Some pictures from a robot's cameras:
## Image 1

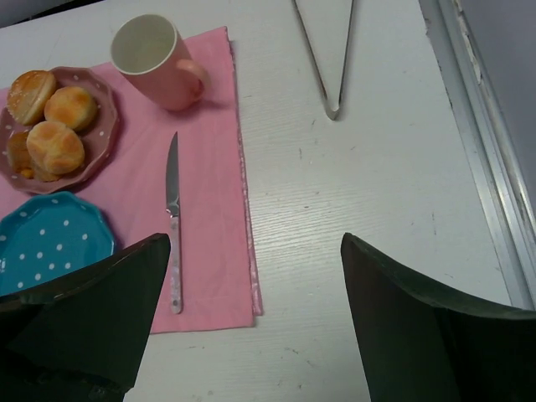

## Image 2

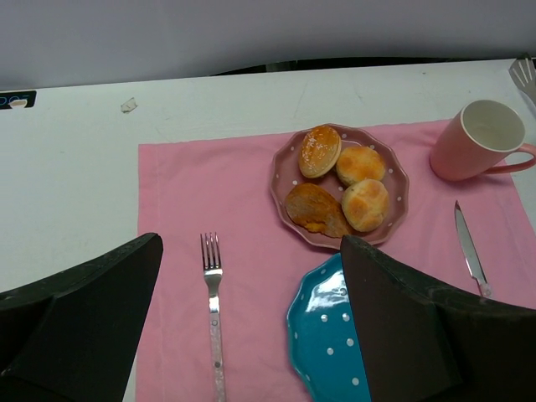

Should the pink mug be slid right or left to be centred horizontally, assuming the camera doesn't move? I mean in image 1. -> right
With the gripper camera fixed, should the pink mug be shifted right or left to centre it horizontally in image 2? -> left
